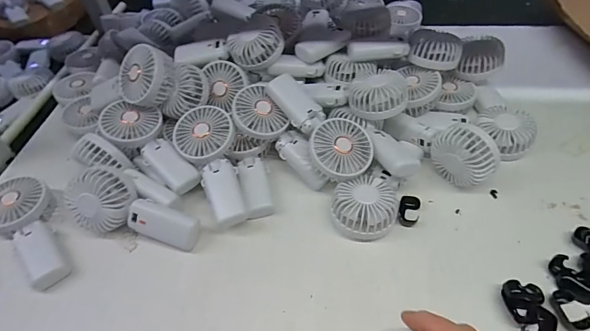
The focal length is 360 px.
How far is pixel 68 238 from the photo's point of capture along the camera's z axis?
0.51m

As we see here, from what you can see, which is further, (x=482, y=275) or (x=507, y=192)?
(x=507, y=192)

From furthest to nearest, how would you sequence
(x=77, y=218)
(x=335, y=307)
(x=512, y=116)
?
(x=512, y=116) > (x=77, y=218) > (x=335, y=307)

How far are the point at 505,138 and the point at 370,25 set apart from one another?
281 mm

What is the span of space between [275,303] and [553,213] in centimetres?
39.8

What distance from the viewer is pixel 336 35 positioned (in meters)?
0.61

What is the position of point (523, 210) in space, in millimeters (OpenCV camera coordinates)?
(318, 62, 506)

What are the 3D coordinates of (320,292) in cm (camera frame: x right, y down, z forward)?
(3.2, 15.5, 44.5)

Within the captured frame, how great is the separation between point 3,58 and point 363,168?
37.86 inches

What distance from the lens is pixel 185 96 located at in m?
0.56

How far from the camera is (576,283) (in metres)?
0.42

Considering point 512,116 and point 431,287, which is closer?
point 431,287

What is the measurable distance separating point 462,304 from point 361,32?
0.44 metres

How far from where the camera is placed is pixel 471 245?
0.47 m

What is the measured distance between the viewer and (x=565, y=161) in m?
0.56

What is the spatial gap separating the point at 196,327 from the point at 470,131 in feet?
1.40

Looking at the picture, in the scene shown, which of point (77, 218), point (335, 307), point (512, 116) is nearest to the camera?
point (335, 307)

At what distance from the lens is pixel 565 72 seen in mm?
744

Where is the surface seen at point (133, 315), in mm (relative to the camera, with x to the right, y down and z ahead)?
(-196, 182, 440)

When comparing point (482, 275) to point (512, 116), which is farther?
point (512, 116)

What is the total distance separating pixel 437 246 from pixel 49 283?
1.633 ft

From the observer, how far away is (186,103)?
562 millimetres

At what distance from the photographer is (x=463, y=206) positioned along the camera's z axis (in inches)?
20.24
